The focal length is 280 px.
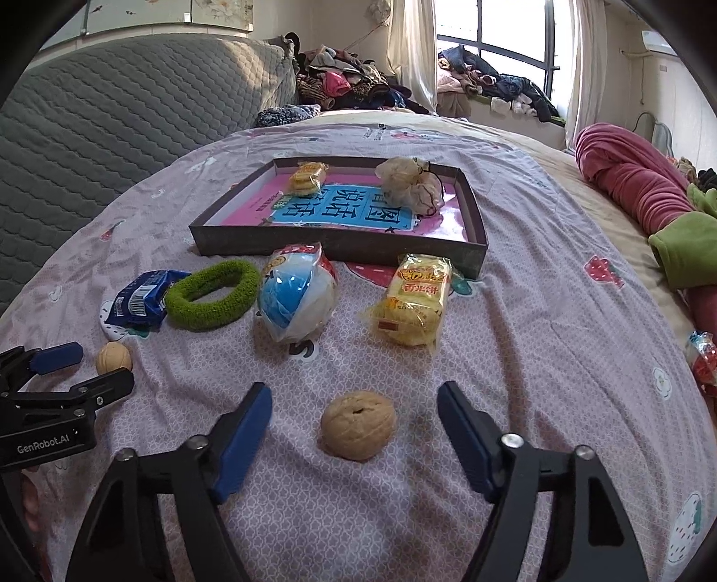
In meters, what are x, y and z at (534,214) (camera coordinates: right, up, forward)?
(0.257, 0.143, 0.317)

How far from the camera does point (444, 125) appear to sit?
3.115ft

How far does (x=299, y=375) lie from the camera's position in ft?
0.502

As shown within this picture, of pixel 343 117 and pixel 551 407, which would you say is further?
pixel 343 117

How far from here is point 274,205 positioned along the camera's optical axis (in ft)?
1.079

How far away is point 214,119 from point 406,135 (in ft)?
2.389

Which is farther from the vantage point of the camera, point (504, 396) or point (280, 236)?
point (280, 236)

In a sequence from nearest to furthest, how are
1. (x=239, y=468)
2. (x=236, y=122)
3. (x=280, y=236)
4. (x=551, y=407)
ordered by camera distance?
(x=239, y=468), (x=551, y=407), (x=280, y=236), (x=236, y=122)

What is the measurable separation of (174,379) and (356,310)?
13.5cm

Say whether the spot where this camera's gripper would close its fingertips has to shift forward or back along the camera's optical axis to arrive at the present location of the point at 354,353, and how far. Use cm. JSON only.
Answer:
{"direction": "forward", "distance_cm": 3.5}

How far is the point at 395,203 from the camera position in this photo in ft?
0.990

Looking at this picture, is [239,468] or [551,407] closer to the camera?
[239,468]

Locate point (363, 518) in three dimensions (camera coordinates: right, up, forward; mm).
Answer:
(3, -88, 94)

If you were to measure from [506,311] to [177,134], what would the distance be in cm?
99.7

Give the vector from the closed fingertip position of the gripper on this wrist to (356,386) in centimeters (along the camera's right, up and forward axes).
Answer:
(-0.1, -0.3, 1.7)

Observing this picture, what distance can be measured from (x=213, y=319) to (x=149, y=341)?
0.065 meters

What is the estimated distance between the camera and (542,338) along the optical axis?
0.168 m

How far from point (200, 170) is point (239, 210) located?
12.10 inches

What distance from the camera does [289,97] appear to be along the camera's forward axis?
119.6 cm

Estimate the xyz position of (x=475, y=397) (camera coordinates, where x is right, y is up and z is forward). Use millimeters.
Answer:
(66, -46, 137)

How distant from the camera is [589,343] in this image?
15.8 centimetres

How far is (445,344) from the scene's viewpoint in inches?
6.46

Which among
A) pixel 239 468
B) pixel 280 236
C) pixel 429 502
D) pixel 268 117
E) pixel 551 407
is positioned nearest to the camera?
pixel 239 468

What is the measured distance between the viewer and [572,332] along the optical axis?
16.9 cm

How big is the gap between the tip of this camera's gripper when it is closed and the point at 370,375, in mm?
24

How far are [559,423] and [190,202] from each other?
1.702ft

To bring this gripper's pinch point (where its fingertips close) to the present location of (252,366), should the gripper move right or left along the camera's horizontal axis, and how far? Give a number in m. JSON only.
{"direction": "left", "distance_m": 0.064}
